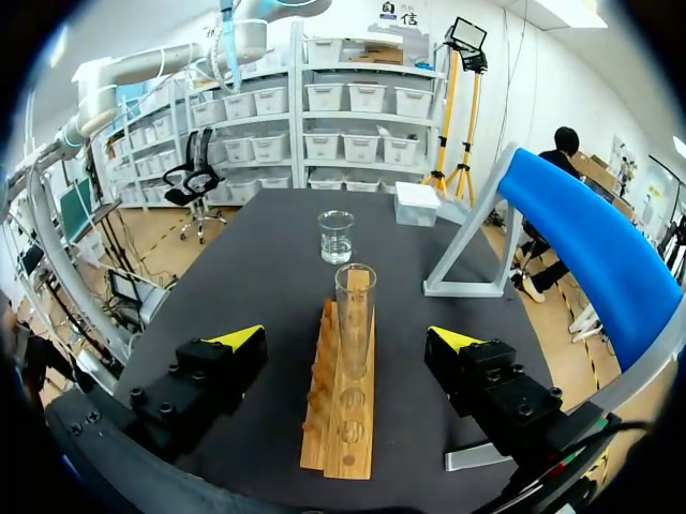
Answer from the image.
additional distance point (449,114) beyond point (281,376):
1.06 metres
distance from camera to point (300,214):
0.58 metres
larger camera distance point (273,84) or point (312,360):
point (273,84)
